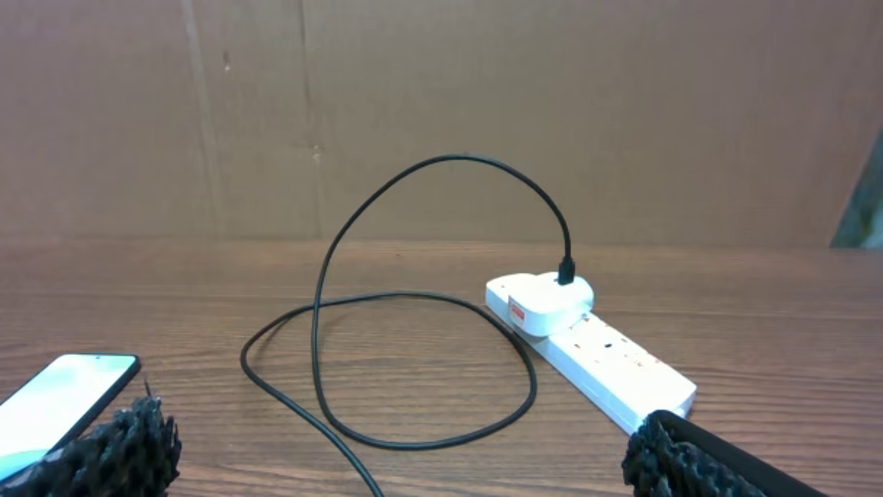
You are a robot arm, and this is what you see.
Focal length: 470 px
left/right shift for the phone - left by 27.2 cm
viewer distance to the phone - 34.3 cm
